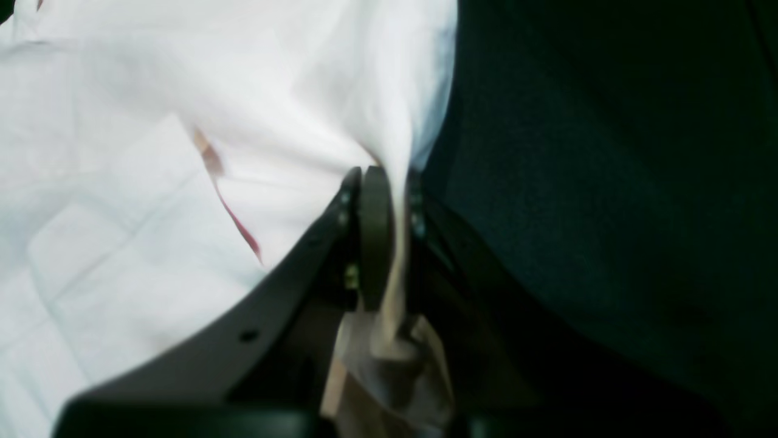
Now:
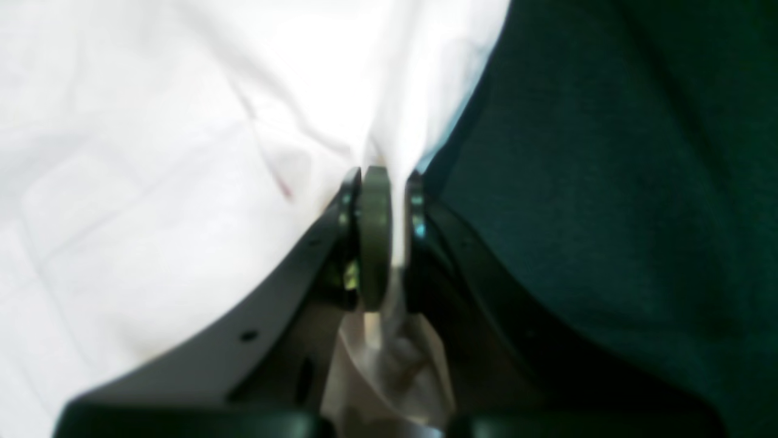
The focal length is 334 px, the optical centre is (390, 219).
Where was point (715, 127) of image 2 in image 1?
[653, 124]
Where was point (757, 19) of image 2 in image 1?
[683, 20]
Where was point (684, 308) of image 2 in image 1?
[642, 298]
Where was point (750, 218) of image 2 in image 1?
[698, 206]
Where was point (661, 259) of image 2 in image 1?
[615, 253]
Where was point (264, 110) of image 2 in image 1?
[237, 149]
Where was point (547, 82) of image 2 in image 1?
[491, 99]
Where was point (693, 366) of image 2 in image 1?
[657, 354]
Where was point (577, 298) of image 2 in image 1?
[537, 296]
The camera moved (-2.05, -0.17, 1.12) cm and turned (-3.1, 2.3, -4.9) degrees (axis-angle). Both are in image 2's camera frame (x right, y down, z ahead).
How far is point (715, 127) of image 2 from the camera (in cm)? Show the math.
Same point in image 1: (653, 124)
Lens distortion: small
Corrected for the turn = (653, 124) rotated by (3.1, -2.3, 4.9) degrees = (643, 129)
Disparity in x = 643 − 715 = -72 px
Pixels from centre = 643 − 390 = 253 px
Depth = (focal length × move right − pixels from centre × move ahead) / disparity = (334 × (-2.05) − 253 × 1.12) / (-72) = (-684.7 − 283.36) / (-72) = -968.06 / (-72) = 13.4 cm
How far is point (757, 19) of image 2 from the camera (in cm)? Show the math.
Same point in image 1: (683, 20)
Lens distortion: too large to triangulate
Depth ≈ 13.3 cm
